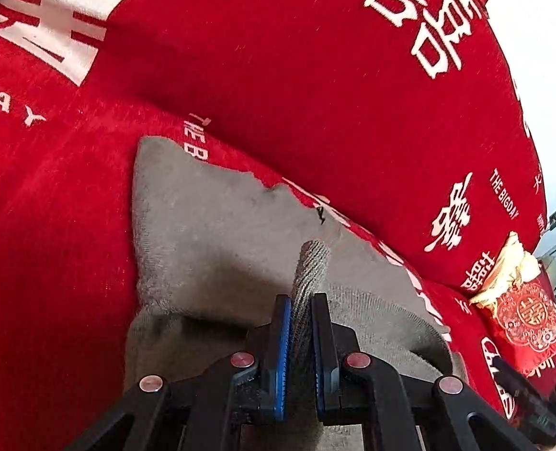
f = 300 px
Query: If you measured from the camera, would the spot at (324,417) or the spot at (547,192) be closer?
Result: The spot at (324,417).
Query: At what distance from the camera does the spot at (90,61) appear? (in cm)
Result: 29 centimeters.
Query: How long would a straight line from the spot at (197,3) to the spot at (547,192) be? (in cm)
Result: 189 centimeters.
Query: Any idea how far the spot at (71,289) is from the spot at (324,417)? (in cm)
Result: 15 centimeters.
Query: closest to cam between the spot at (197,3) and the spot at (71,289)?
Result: The spot at (71,289).
